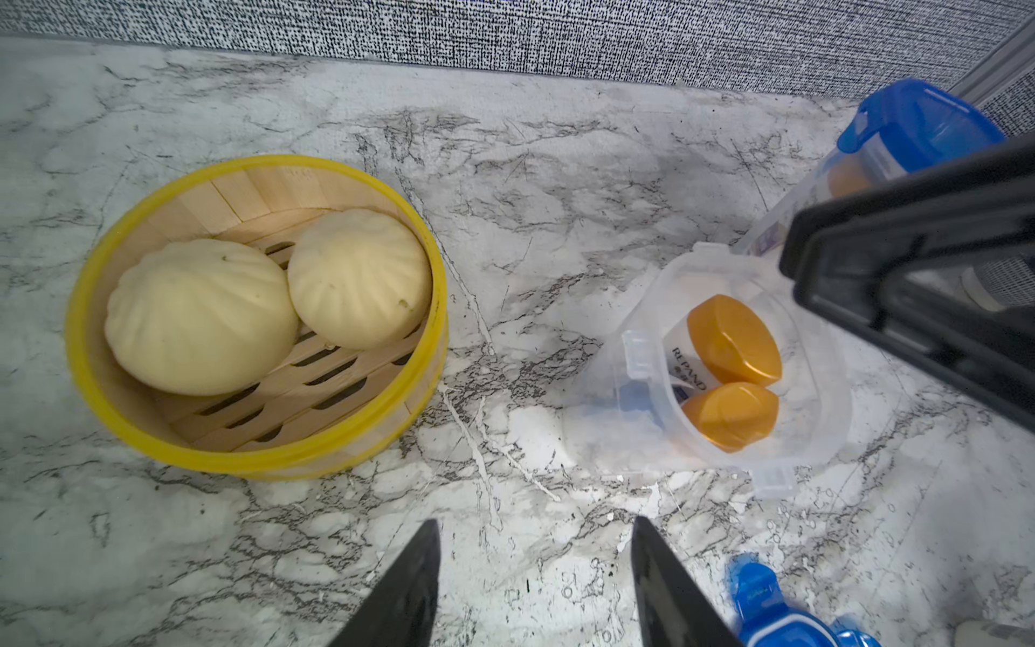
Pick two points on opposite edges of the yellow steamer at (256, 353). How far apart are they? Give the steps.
Real span ≈ 15.8 cm
Endpoints: (256, 157), (256, 480)
Span in pixels = 480 - 157 = 323 px
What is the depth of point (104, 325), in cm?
15.8
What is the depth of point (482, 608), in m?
0.194
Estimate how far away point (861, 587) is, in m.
0.240
